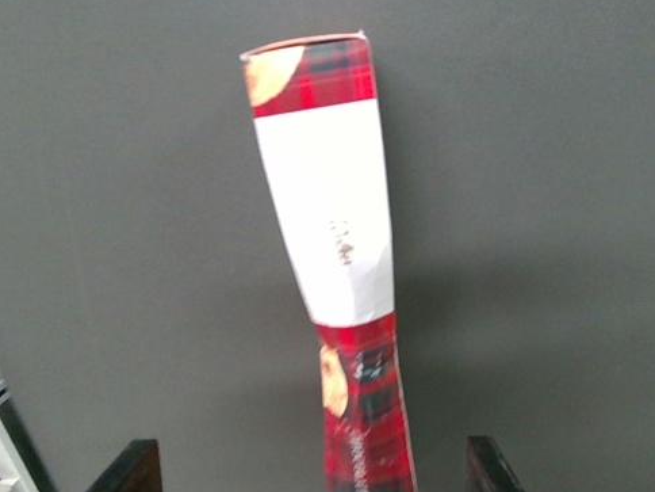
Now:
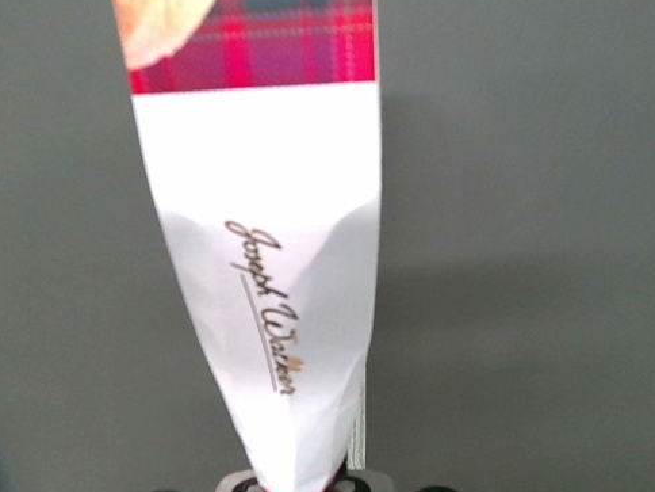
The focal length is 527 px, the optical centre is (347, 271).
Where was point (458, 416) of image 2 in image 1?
[439, 273]
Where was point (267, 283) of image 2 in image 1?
moved
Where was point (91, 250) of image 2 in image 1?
[79, 141]
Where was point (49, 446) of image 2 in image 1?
[65, 342]
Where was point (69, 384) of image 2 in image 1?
[76, 278]
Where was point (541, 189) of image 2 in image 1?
[490, 24]
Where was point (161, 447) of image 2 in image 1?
[166, 333]
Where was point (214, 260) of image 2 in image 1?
moved
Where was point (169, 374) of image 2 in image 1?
[164, 258]
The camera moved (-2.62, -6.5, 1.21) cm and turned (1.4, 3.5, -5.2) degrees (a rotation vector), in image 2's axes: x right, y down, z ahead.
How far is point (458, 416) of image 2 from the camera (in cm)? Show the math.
Same point in image 1: (439, 273)
Lens distortion: small
With the camera's turn undone = (439, 273) rotated by (-1.4, -3.5, 5.2) degrees = (405, 293)
Parallax in y = 293 - 416 = -123 px
Pixels from centre = 293 - 271 = 22 px
Depth = (focal length · move down - pixels from centre · move ahead) / parallax = (527 · (-6.5) - 22 · 1.21) / (-123) = (-3425.5 - 26.62) / (-123) = -3452.12 / (-123) = 28.1 cm
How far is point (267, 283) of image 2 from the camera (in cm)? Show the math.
Same point in image 1: it moved, so can't triangulate
Estimated depth ≈ 8.1 cm
